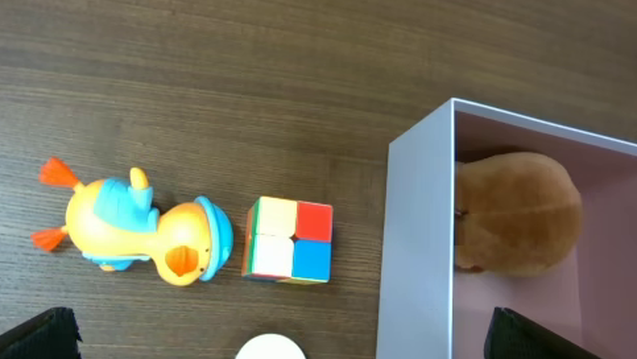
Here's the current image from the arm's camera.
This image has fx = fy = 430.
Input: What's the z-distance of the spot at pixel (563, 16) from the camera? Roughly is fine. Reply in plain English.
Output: Around 48 cm.
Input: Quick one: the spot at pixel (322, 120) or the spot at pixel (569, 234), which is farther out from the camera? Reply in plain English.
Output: The farther one is the spot at pixel (322, 120).
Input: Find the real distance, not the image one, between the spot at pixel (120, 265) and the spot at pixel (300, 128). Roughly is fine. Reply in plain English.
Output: Roughly 17 cm.
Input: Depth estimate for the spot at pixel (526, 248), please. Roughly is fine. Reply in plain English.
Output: Roughly 30 cm from the viewpoint.
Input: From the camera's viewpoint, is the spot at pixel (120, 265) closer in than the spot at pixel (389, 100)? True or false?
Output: True.
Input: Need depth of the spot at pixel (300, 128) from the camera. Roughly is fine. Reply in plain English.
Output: 35 cm from the camera.
